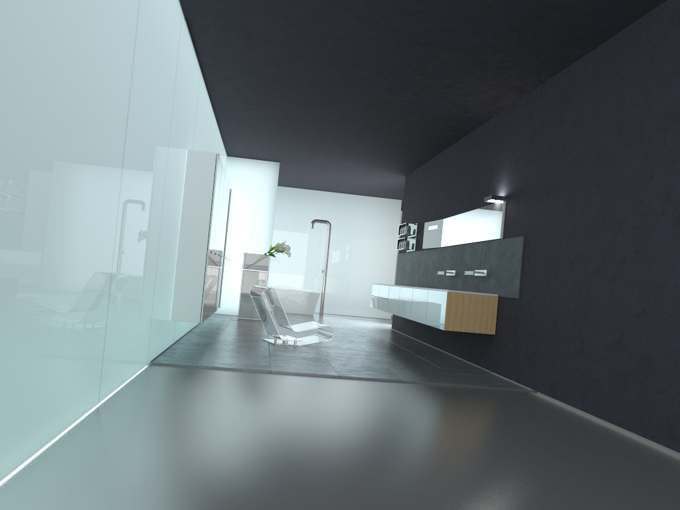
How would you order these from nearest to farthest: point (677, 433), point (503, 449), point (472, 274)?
point (503, 449) → point (677, 433) → point (472, 274)

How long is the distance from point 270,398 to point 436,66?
14.8ft

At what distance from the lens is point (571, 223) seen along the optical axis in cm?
641

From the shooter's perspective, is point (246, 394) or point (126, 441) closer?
point (126, 441)

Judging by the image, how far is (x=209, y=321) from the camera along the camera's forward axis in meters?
11.9

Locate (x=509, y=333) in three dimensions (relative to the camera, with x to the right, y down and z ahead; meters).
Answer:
(2.22, 0.86, 7.74)

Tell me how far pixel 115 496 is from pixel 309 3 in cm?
489

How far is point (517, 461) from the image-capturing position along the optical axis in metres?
3.93

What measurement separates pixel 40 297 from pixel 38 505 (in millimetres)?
1018

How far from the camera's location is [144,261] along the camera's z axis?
5560mm

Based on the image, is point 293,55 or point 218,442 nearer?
point 218,442

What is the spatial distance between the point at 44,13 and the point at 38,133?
1.80 feet

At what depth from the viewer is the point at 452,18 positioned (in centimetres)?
590

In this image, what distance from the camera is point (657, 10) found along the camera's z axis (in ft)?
17.3

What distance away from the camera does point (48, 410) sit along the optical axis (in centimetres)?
330

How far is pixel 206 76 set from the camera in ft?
27.4

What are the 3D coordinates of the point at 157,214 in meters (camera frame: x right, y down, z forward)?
(-1.85, -0.54, 5.97)

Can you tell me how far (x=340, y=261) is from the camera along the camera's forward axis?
1825cm

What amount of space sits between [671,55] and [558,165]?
1930mm

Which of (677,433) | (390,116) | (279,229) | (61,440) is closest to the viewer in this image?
(61,440)

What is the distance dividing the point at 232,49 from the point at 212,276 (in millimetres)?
3115

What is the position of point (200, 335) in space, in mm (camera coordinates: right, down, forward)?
(-2198, 1072, 9301)
